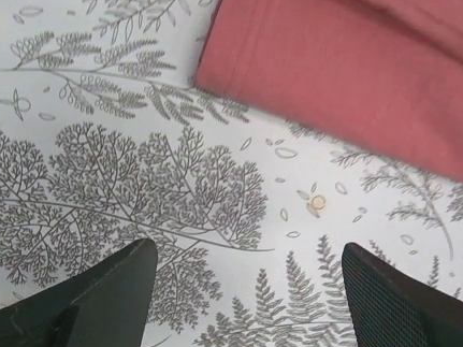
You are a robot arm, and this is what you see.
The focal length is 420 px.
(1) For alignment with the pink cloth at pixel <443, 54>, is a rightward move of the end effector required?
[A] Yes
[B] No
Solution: A
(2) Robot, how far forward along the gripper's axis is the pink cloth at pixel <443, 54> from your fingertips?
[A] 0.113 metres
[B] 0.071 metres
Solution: A
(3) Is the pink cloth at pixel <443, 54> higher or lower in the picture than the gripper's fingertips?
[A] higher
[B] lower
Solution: A
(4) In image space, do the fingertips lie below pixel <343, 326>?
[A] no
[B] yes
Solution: A
